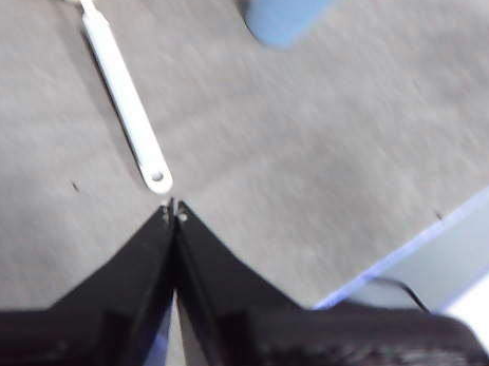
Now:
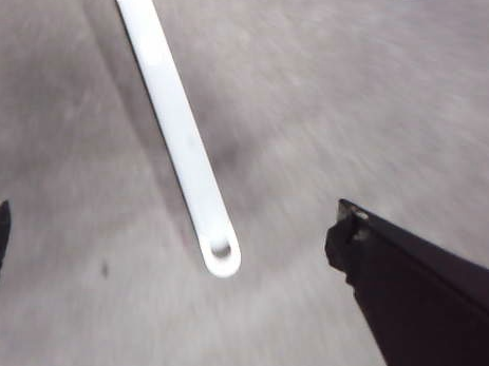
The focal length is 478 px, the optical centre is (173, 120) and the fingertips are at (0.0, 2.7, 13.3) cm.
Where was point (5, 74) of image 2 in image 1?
[4, 67]
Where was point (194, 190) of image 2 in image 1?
[139, 140]
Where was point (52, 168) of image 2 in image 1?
[35, 123]
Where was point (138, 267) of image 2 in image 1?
[98, 185]
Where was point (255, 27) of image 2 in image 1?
[175, 54]
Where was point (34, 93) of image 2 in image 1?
[24, 79]
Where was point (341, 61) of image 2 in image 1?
[233, 78]
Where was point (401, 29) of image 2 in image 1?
[270, 63]
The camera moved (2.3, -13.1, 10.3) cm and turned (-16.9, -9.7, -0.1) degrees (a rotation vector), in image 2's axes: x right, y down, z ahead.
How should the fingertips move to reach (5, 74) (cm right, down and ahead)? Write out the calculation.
Same point in image 1: (4, 67)
Lens distortion: small
Corrected for the turn = (4, 67) rotated by (16.9, 9.7, 0.1) degrees = (82, -80)
Disparity in y = -80 - 74 = -154 px
Pixels from centre = -80 - 120 = -200 px
Depth = (focal length * move down - pixels from centre * move ahead) / disparity = (478 * (-13.1) - (-200) * 10.3) / (-154) = (-6261.8 - (-2060)) / (-154) = -4201.8 / (-154) = 27.3 cm
Right of the camera = (x - centre x) * depth / focal length = (5 - 173) * 27.3 / 478 = -9.6 cm
Down from the camera = (y - centre y) * depth / focal length = (74 - 120) * 27.3 / 478 = -2.6 cm
From the fingertips = (right, down, depth) - fingertips = (-9.6, -2.6, 27.3) - (0.0, 2.7, 13.3) = (-9.6, -5.3, 14.0) cm
If I closed now, would that point be between the fingertips? no
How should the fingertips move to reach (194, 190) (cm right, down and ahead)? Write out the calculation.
Same point in image 1: (139, 140)
Lens distortion: small
Corrected for the turn = (139, 140) rotated by (16.9, 9.7, 0.1) degrees = (221, -4)
Disparity in y = -4 - 190 = -194 px
Pixels from centre = -4 - 120 = -124 px
Depth = (focal length * move down - pixels from centre * move ahead) / disparity = (478 * (-13.1) - (-124) * 10.3) / (-194) = (-6261.8 - (-1277.2)) / (-194) = -4984.6 / (-194) = 25.7 cm
Right of the camera = (x - centre x) * depth / focal length = (194 - 173) * 25.7 / 478 = 1.1 cm
Down from the camera = (y - centre y) * depth / focal length = (190 - 120) * 25.7 / 478 = 3.8 cm
From the fingertips = (right, down, depth) - fingertips = (1.1, 3.8, 25.7) - (0.0, 2.7, 13.3) = (1.1, 1.1, 12.4) cm
If I closed now, would that point be between the fingertips? no
